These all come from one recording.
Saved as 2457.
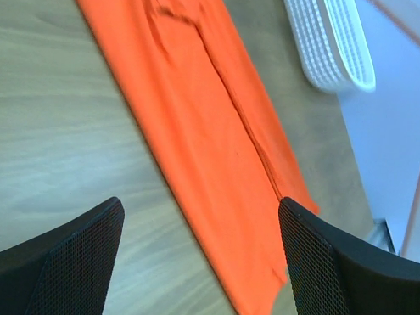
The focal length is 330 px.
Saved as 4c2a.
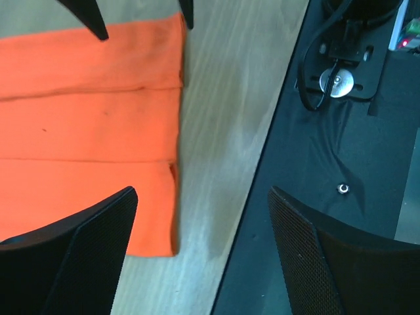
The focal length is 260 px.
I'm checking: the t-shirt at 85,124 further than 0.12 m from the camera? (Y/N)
Y
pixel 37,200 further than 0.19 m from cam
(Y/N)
Y
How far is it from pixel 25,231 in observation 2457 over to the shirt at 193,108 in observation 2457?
0.222 m or so.
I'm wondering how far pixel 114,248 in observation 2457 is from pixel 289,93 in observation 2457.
Roughly 0.522 m in a straight line.
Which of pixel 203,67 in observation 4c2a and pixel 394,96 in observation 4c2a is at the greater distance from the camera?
Looks like pixel 203,67 in observation 4c2a.
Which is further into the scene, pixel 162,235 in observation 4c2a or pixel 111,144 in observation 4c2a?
Pixel 111,144 in observation 4c2a, it's more distant.
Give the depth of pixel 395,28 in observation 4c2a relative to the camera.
Roughly 0.232 m from the viewpoint.
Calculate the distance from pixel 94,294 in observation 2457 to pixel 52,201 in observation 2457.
About 0.153 m, straight-line.
